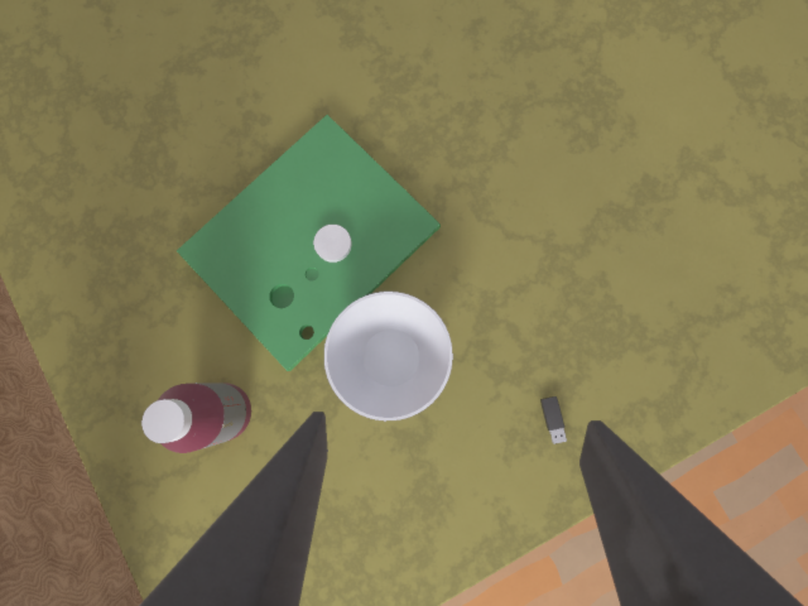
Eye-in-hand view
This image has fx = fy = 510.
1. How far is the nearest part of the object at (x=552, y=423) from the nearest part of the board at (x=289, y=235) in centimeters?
17.9 cm
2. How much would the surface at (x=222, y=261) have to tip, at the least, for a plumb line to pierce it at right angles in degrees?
0°
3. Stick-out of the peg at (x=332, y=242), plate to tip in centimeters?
0.8 cm
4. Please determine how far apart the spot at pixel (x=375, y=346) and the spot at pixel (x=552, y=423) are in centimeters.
17.3 cm
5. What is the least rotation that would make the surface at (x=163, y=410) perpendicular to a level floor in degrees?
90°
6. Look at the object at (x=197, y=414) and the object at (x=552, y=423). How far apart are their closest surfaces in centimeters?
26.5 cm
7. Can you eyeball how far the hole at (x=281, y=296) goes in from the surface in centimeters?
1.0 cm
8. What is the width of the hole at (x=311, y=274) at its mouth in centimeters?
1.3 cm
